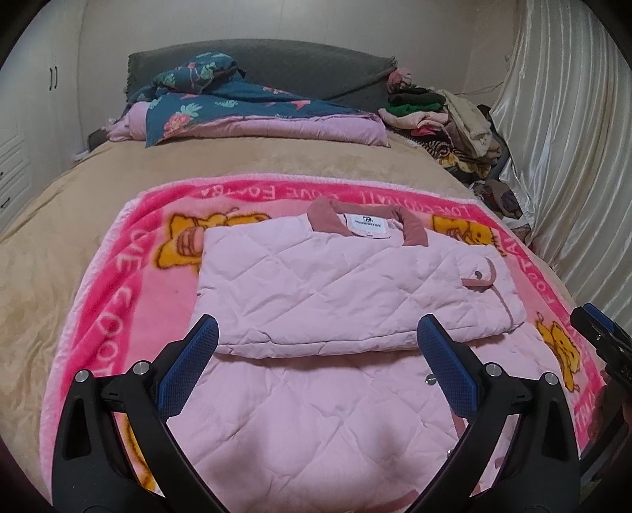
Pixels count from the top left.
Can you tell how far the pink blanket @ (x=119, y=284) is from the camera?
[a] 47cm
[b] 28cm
b
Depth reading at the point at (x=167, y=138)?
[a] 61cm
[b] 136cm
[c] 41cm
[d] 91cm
d
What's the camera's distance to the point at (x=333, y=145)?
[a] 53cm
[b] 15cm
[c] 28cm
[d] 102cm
d
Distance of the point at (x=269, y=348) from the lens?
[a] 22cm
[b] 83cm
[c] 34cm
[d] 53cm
a
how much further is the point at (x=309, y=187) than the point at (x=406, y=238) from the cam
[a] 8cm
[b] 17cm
b
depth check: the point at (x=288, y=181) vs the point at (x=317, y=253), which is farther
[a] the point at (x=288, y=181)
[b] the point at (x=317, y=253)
a
